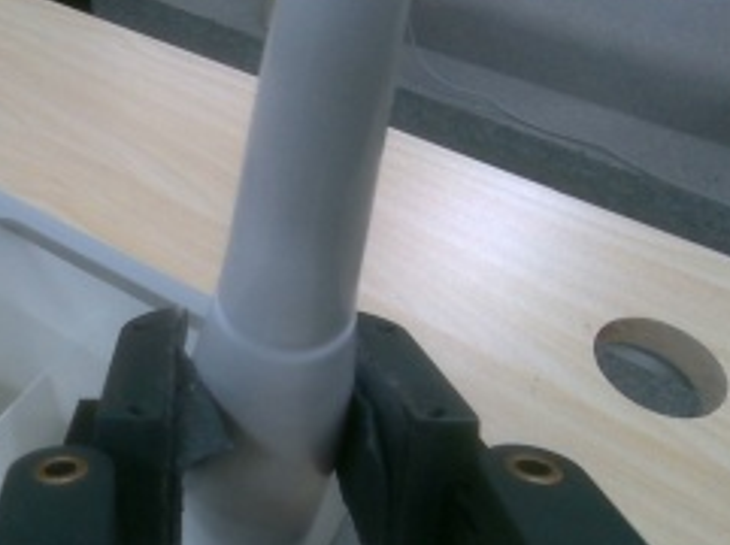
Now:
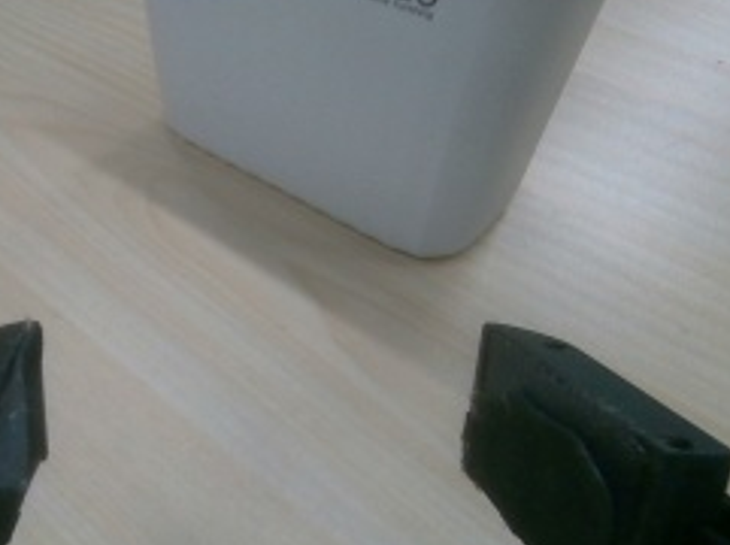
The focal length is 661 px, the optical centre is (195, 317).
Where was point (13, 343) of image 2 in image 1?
on the gripper
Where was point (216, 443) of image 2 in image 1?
out of view
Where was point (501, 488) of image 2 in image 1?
on the gripper
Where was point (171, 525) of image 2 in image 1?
out of view
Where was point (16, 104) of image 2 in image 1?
out of view
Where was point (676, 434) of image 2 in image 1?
on the gripper
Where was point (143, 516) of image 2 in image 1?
out of view
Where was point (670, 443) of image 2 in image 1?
on the gripper
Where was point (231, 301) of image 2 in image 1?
out of view
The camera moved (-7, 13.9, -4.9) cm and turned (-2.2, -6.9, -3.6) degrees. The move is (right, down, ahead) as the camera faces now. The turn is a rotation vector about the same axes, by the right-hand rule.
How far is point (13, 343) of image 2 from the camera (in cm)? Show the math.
Match in image 1: it moves with the camera, so can't triangulate
Estimated depth ≈ 8.8 cm
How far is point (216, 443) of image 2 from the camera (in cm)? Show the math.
Match in image 1: out of view, so can't triangulate
Estimated depth ≈ 20.0 cm
